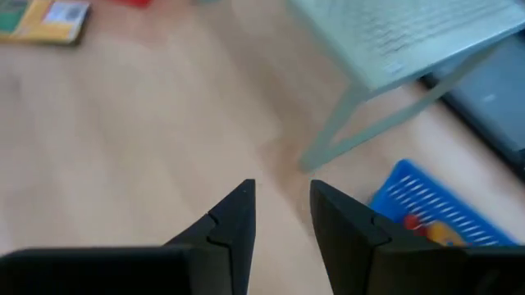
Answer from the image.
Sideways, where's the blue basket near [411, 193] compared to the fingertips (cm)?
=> 15.1 to the right
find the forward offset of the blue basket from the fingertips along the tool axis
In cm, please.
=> 15.4
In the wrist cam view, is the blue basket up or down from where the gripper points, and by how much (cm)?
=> 9.2 down
